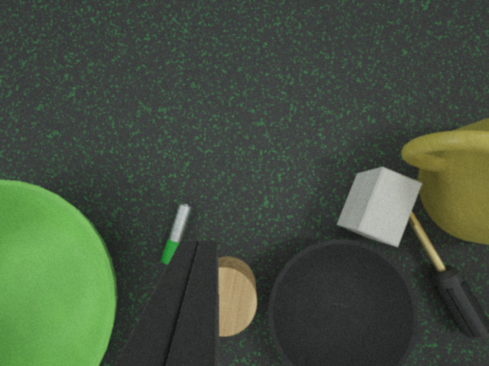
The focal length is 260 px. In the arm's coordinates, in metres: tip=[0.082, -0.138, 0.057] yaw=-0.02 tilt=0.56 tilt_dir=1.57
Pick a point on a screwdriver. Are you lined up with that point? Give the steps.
Screwdriver: at (454, 291)
Going straight down, the gripper lands at: (225, 224)
Offset right in the picture ≈ 0.156 m
Offset up in the picture ≈ -0.046 m
Picture right, in the arm's axes = (cos(yaw), sin(yaw)) = (cos(-0.02), sin(-0.02)) = (1.000, -0.020)
Picture up, in the arm's axes = (-sin(yaw), cos(yaw)) = (0.020, 1.000)
Move = offset right * picture right + offset up * picture up = 0.156 * (1.000, -0.020) + (-0.046) * (0.020, 1.000) = (0.155, -0.049) m
New position = tip + move = (0.082, -0.138) + (0.155, -0.049) = (0.237, -0.187) m
Distance to move = sqrt(0.155^2 + (-0.049)^2) = 0.163 m
Lined up (within 0.02 m)? 0.163 >= 0.02, so no
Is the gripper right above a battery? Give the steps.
Battery: at (176, 231)
Going straight down, the gripper lands at: (225, 224)
Offset right in the picture ≈ -0.035 m
Offset up in the picture ≈ -0.004 m
Picture right, in the arm's axes = (cos(yaw), sin(yaw)) = (cos(-0.02), sin(-0.02)) = (1.000, -0.020)
Picture up, in the arm's axes = (-sin(yaw), cos(yaw)) = (0.020, 1.000)
Move = offset right * picture right + offset up * picture up = -0.035 * (1.000, -0.020) + (-0.004) * (0.020, 1.000) = (-0.035, -0.003) m
New position = tip + move = (0.082, -0.138) + (-0.035, -0.003) = (0.047, -0.141) m
Distance to move = sqrt((-0.035)^2 + (-0.003)^2) = 0.035 m
Lined up (within 0.02 m)? 0.035 >= 0.02, so no
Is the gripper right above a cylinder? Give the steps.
Cylinder: at (235, 296)
Going straight down, the gripper lands at: (225, 224)
Offset right in the picture ≈ 0.009 m
Offset up in the picture ≈ -0.042 m
Picture right, in the arm's axes = (cos(yaw), sin(yaw)) = (cos(-0.02), sin(-0.02)) = (1.000, -0.020)
Picture up, in the arm's axes = (-sin(yaw), cos(yaw)) = (0.020, 1.000)
Move = offset right * picture right + offset up * picture up = 0.009 * (1.000, -0.020) + (-0.042) * (0.020, 1.000) = (0.008, -0.042) m
New position = tip + move = (0.082, -0.138) + (0.008, -0.042) = (0.090, -0.180) m
Distance to move = sqrt(0.008^2 + (-0.042)^2) = 0.043 m
Lined up (within 0.02 m)? 0.043 >= 0.02, so no
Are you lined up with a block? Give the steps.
Block: at (380, 205)
Going straight down, the gripper lands at: (225, 224)
Offset right in the picture ≈ 0.098 m
Offset up in the picture ≈ 0.014 m
Picture right, in the arm's axes = (cos(yaw), sin(yaw)) = (cos(-0.02), sin(-0.02)) = (1.000, -0.020)
Picture up, in the arm's axes = (-sin(yaw), cos(yaw)) = (0.020, 1.000)
Move = offset right * picture right + offset up * picture up = 0.098 * (1.000, -0.020) + 0.014 * (0.020, 1.000) = (0.098, 0.012) m
New position = tip + move = (0.082, -0.138) + (0.098, 0.012) = (0.180, -0.126) m
Distance to move = sqrt(0.098^2 + 0.012^2) = 0.099 m
Lined up (within 0.02 m)? 0.099 >= 0.02, so no
